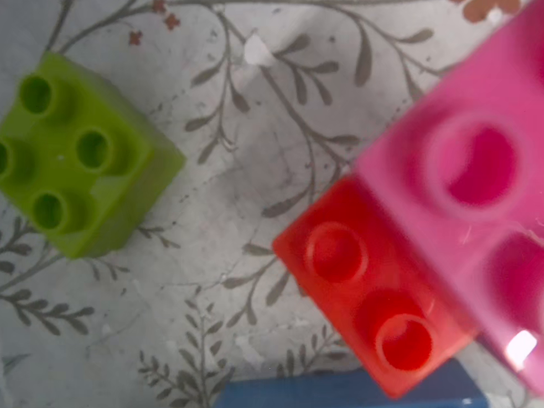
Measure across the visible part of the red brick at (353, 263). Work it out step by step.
Real size ~ 3.0 cm
Endpoints: (309, 207), (436, 368)
Size in pixels = sqrt((436 - 309)**2 + (368 - 207)**2) = 205 px
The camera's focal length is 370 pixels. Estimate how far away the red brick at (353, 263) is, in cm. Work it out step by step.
Distance from the camera = focal length * real size / size in pixels = 370 * 3.0 / 205 = 5.4 cm
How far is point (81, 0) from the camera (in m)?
0.10
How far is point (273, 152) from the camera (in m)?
0.10
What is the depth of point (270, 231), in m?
0.10
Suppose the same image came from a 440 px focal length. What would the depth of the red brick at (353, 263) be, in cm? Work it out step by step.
Distance from the camera = focal length * real size / size in pixels = 440 * 3.0 / 205 = 6.4 cm
